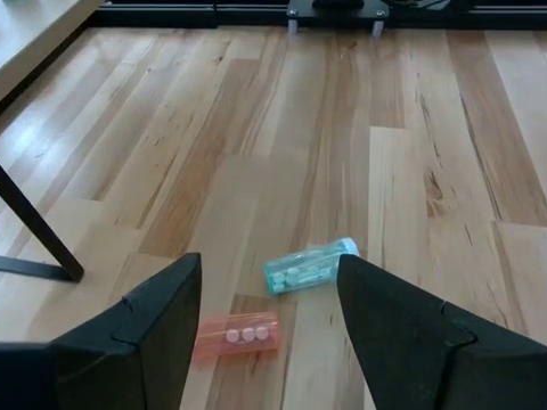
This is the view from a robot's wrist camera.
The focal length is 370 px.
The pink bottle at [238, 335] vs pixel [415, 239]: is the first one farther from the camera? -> No.
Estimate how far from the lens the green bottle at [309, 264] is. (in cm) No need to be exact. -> 25 cm.
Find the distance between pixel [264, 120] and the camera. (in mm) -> 371 mm.
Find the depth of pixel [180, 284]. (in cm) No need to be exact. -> 8 cm.
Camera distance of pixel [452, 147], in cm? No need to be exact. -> 34 cm.
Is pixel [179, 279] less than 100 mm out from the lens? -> Yes.
